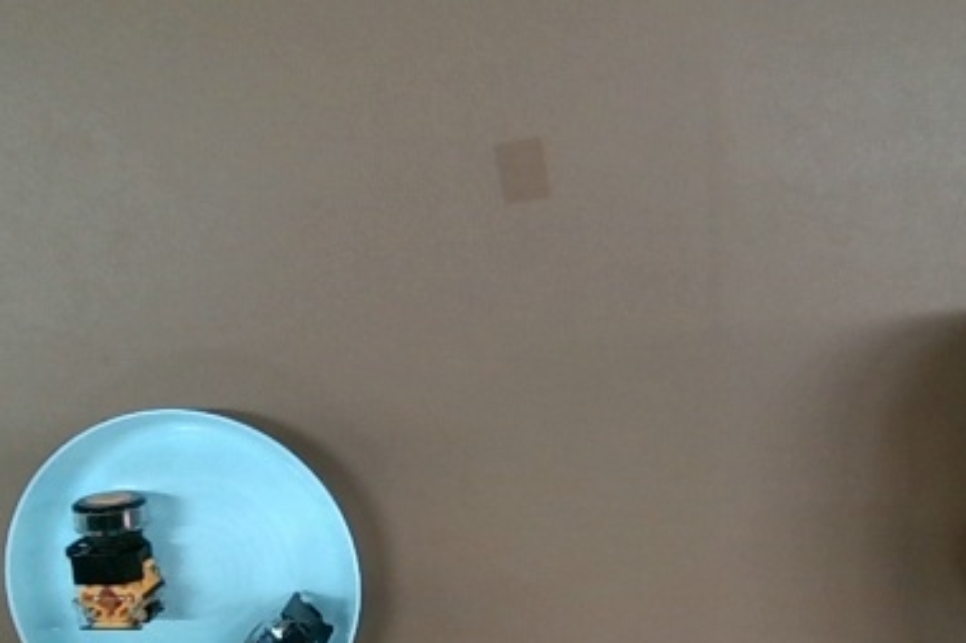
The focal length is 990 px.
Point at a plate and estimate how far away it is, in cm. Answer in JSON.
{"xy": [247, 532], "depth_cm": 52.4}
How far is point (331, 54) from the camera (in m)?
0.483
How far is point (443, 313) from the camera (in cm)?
50.6
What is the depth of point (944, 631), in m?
0.537
